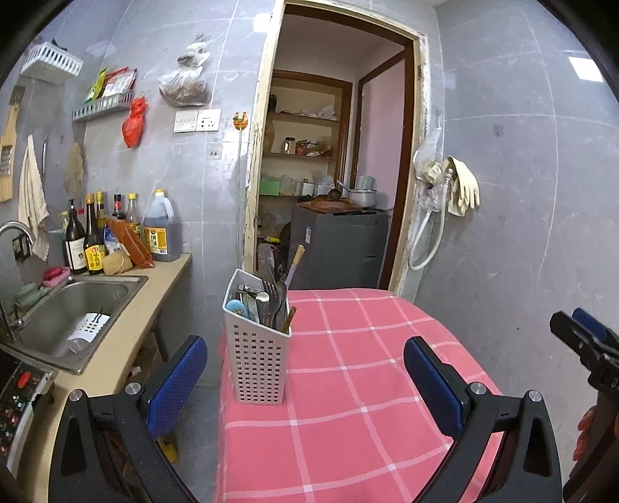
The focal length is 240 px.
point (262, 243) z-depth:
203 centimeters
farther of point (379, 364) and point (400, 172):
Point (400, 172)
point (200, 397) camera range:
102 centimeters
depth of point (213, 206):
81 centimeters
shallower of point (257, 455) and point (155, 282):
Point (257, 455)
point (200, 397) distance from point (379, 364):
104 centimeters
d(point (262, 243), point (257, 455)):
189 centimeters
